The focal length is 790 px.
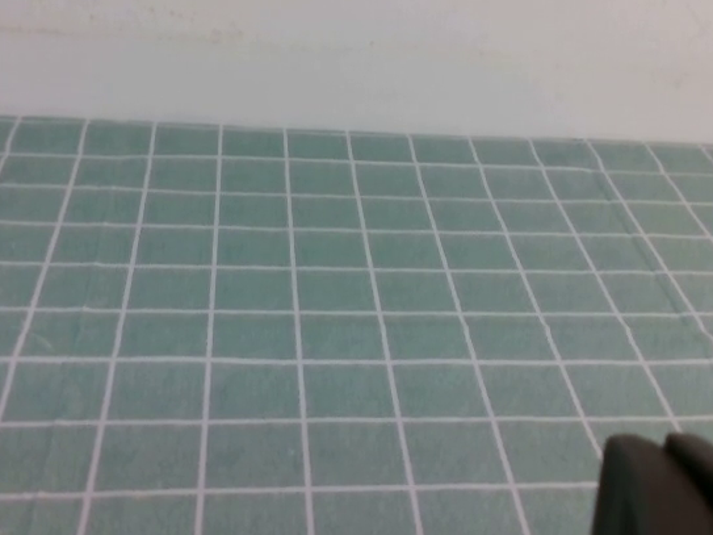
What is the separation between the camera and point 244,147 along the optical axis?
605 mm

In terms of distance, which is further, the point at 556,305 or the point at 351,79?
the point at 351,79

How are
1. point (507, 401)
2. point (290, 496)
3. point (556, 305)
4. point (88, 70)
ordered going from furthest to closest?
point (88, 70) → point (556, 305) → point (507, 401) → point (290, 496)

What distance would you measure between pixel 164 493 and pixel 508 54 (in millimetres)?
429

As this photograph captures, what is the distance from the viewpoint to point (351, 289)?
494mm

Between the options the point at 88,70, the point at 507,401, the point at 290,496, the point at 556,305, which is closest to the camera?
the point at 290,496

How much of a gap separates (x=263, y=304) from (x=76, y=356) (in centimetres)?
11.0

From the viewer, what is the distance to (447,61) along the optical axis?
621mm

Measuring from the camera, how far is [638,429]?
1.440 feet

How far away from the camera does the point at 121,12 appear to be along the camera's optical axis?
565mm

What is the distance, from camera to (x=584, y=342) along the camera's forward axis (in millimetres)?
486

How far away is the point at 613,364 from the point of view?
47.5 centimetres

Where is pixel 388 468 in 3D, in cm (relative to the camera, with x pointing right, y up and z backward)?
(1.6, -9.9, -39.2)

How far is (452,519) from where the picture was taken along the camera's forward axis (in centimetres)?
37.6

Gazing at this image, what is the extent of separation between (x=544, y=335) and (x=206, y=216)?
233mm

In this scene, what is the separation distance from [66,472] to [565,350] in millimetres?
286

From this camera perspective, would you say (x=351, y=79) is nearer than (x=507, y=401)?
No

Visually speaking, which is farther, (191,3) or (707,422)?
(191,3)

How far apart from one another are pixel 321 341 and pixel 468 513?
0.421 feet

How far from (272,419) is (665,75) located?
45.1 centimetres

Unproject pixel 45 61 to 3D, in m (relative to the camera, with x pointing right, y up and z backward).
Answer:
(-0.228, 0.151, -0.580)

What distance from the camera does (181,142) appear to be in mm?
601

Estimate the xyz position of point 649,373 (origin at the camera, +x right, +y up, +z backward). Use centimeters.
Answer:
(17.2, -6.3, -47.4)
